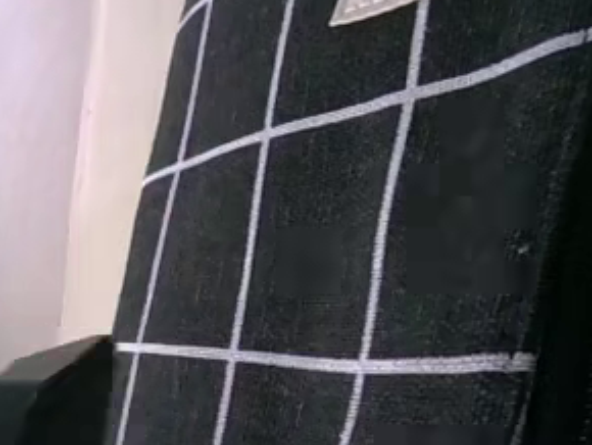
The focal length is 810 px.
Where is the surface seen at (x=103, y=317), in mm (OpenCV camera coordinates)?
(-53, 27, 220)

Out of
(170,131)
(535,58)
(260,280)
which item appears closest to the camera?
(535,58)

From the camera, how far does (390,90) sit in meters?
0.12

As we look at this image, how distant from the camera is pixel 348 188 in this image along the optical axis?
127 mm

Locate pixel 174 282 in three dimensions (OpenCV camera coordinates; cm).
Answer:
(-2.5, 1.2, 16.3)

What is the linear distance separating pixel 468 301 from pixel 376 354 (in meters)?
0.02

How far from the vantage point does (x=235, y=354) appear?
0.14 m

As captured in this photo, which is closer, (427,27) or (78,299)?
(427,27)

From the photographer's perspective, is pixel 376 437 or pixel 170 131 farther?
pixel 170 131

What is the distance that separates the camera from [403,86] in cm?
12.3

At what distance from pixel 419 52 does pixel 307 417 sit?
0.186ft

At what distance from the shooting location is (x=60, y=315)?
9.48 inches

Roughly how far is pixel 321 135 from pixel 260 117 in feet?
0.07

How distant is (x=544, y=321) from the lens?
9.0 cm

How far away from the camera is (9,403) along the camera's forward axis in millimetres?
76

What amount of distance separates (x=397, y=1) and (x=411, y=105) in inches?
0.80

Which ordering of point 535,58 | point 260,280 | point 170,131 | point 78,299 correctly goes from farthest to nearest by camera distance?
1. point 78,299
2. point 170,131
3. point 260,280
4. point 535,58

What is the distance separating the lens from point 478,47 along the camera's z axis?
0.369 ft

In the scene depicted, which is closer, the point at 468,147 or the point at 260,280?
the point at 468,147

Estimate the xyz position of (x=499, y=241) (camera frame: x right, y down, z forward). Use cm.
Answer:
(2.5, 0.3, 9.9)

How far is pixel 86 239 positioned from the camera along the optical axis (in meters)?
0.24

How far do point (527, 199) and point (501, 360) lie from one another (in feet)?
0.07

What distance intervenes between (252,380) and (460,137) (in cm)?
5.4
